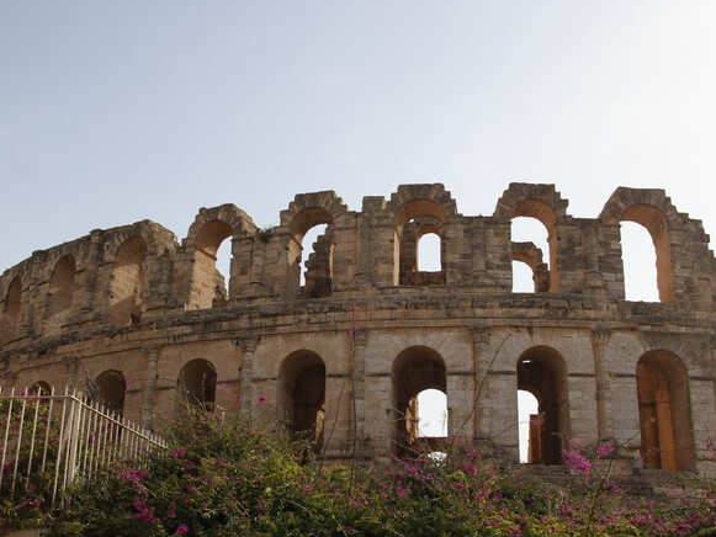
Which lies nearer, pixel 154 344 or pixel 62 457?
pixel 62 457

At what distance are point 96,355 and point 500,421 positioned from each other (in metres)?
8.55

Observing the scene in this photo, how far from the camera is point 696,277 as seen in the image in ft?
59.4

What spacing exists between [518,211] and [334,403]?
559 cm

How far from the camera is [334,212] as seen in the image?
18801 millimetres

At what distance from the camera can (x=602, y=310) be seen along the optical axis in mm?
17281

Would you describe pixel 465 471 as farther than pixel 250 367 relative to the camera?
No

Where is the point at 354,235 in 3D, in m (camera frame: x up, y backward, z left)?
(0.65, -18.52, 0.07)

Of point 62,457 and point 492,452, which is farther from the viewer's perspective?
point 492,452

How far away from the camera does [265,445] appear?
1082 cm

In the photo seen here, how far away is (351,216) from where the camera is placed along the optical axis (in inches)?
735

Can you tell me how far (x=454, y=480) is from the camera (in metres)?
10.5

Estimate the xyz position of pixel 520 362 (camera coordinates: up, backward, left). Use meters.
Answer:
(-2.09, -20.50, -3.60)

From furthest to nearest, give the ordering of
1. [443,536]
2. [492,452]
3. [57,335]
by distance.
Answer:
[57,335]
[492,452]
[443,536]

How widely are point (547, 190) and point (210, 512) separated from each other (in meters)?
11.7

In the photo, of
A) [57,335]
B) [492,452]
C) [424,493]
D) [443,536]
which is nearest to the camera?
[443,536]

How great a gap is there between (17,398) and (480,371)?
29.6 feet

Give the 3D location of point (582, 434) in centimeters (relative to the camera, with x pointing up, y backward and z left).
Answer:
(-294, -1640, -398)

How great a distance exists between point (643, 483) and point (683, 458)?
187 centimetres

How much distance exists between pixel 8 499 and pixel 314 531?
2.99m

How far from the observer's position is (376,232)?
18380mm

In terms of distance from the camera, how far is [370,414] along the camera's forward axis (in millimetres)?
16759

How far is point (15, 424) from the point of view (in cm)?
1032
